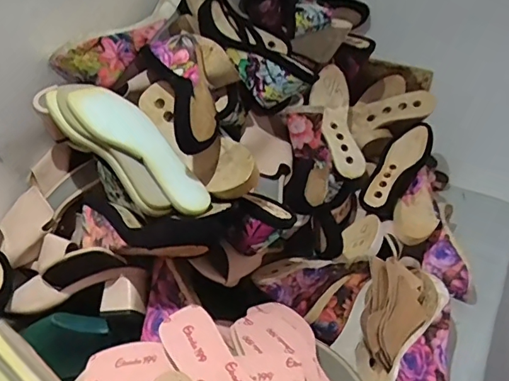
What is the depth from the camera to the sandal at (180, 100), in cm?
68.3
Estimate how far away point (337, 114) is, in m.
0.959
